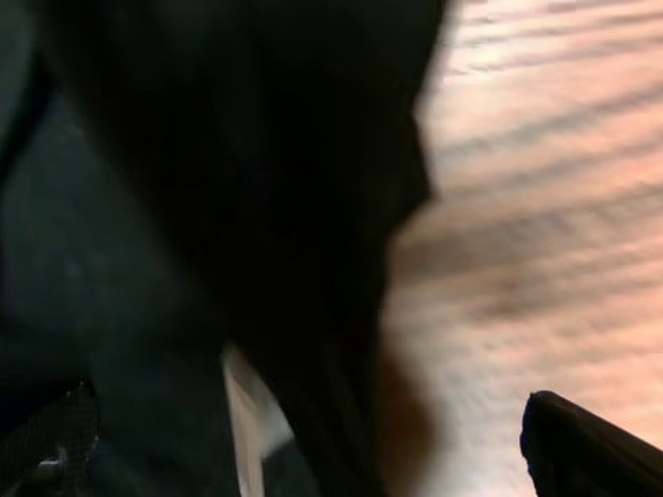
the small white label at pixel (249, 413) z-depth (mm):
129
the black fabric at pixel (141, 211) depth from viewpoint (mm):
115
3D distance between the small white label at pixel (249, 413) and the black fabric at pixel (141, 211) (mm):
64
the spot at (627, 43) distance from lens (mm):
101
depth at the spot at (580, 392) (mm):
120
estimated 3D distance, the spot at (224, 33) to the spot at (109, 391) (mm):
104
